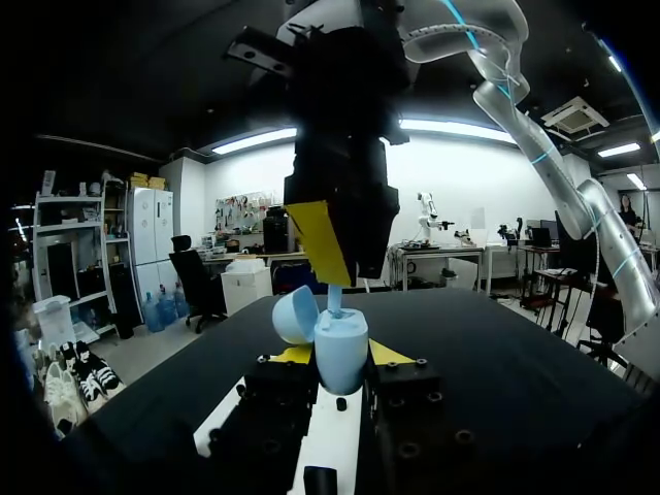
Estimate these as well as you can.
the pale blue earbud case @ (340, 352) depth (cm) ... 9
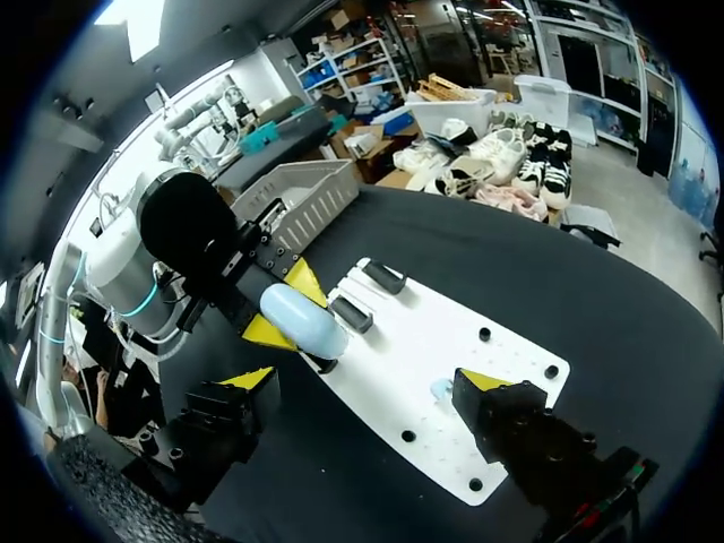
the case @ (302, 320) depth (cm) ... 12
